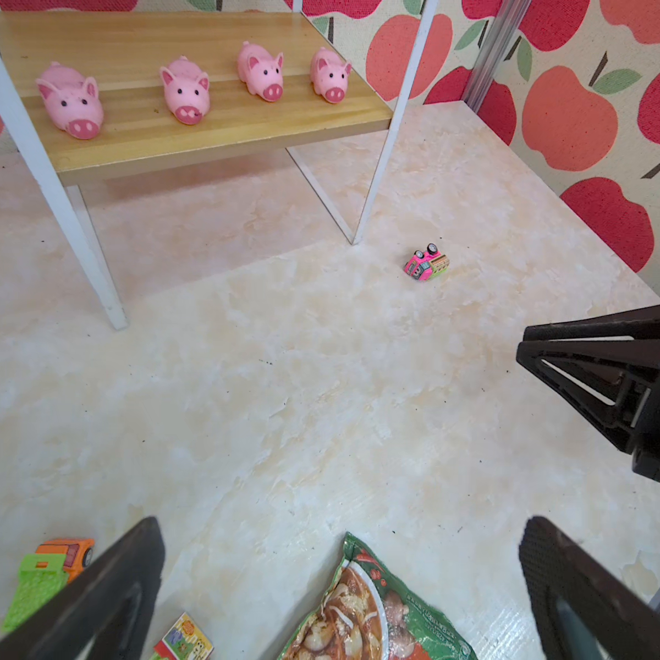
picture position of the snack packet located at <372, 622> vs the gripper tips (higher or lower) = Lower.
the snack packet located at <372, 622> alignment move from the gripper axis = Right by 0.022 metres, then down by 0.217 metres.
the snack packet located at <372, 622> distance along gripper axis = 0.088 metres.
